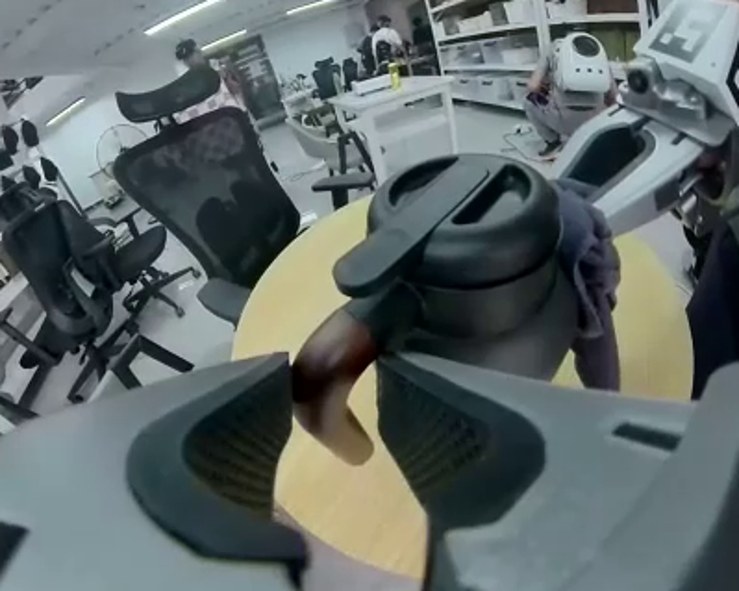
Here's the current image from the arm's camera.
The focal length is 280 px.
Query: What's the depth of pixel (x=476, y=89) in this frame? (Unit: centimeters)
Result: 280.0 cm
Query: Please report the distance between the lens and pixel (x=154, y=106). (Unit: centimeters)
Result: 54.2 cm
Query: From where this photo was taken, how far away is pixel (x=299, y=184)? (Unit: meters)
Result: 2.758 m
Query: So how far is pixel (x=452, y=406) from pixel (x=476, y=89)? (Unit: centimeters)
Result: 396.3 cm
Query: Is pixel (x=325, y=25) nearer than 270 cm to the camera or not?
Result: No
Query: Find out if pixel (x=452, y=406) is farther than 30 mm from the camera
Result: Yes
